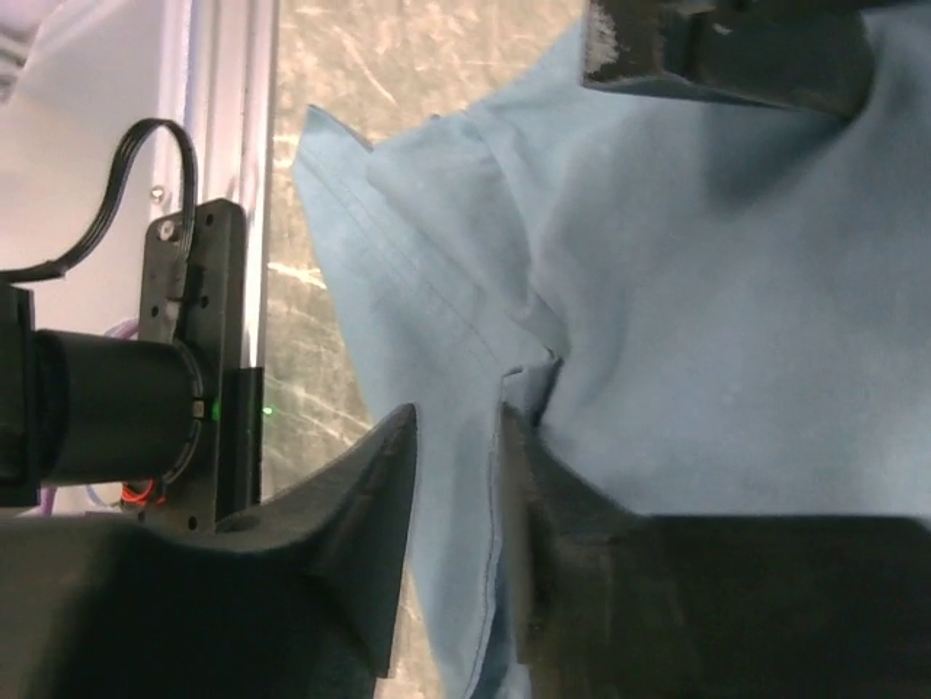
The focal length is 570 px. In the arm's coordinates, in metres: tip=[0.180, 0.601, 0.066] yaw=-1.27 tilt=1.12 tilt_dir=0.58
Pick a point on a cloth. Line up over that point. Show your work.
Cloth: at (716, 262)
Spot straight below the gripper: (527, 423)
Offset right in the picture ≈ 0.060 m
Offset up in the picture ≈ 0.043 m
Picture right, in the arm's axes = (cos(yaw), sin(yaw)) = (cos(-1.27), sin(-1.27)) = (0.296, -0.955)
Picture up, in the arm's axes = (-sin(yaw), cos(yaw)) = (0.955, 0.296)
Move = offset right × picture right + offset up × picture up = 0.060 × (0.296, -0.955) + 0.043 × (0.955, 0.296) = (0.059, -0.045) m
New position = tip + move = (0.180, 0.601) + (0.059, -0.045) = (0.239, 0.556) m
Length of the move = √(0.059² + (-0.045)²) = 0.074 m
Lined up before moving (within 0.02 m)? 0.074 ≥ 0.02, so no
